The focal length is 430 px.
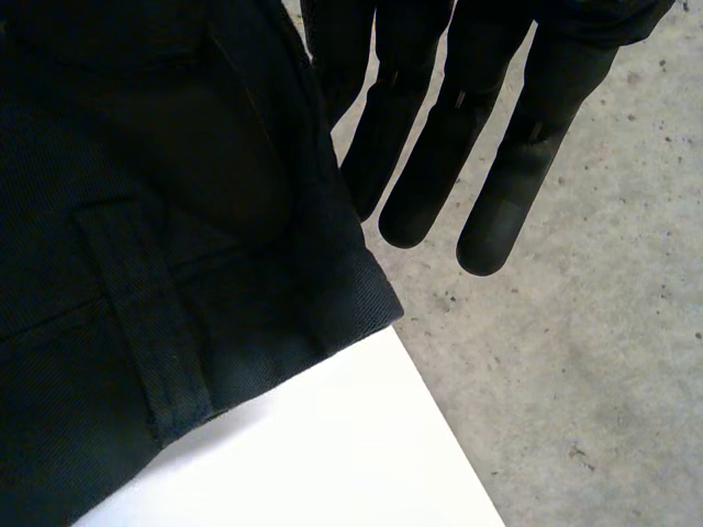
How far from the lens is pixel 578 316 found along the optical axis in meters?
0.447

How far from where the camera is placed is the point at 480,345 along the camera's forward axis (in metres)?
0.480

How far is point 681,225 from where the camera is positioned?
1.373 feet

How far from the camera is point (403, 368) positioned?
452 millimetres

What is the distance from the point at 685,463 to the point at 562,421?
0.110m

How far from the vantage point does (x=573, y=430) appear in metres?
0.446

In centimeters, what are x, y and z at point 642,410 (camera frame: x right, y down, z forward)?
(29.2, 14.9, 42.5)

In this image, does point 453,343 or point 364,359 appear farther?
point 453,343

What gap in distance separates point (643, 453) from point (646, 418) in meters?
0.035

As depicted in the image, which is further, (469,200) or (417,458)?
(469,200)

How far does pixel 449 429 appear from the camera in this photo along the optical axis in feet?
1.590

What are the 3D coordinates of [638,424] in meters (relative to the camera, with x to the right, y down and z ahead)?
(0.290, 0.164, 0.426)

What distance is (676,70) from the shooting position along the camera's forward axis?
0.423 meters

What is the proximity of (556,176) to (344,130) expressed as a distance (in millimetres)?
254

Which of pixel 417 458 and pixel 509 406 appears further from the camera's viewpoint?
pixel 509 406

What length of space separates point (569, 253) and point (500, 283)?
0.077 m

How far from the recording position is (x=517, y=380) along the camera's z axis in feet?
1.527

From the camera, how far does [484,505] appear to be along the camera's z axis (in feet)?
1.433

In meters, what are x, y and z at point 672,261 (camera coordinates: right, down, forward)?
(0.319, 0.002, 0.420)

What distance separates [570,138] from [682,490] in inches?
14.28

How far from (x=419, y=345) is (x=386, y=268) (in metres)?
0.098
